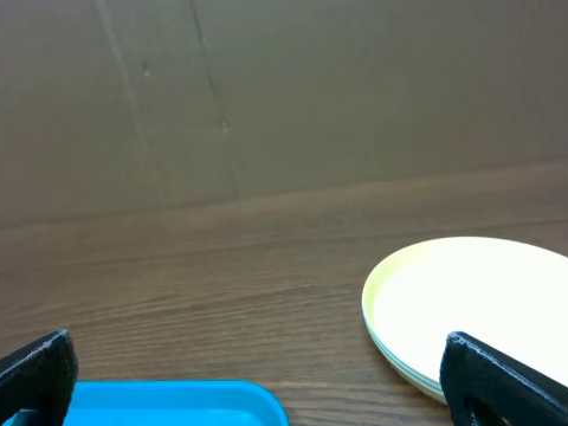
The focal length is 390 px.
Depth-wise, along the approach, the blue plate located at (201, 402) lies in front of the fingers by 13.7 centimetres.
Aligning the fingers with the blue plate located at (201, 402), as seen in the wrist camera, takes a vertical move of 18.8 centimetres down.
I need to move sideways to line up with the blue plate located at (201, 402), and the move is 4.4 centimetres to the left.
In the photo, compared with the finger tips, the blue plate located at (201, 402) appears lower.
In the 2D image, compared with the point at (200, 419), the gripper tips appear higher.
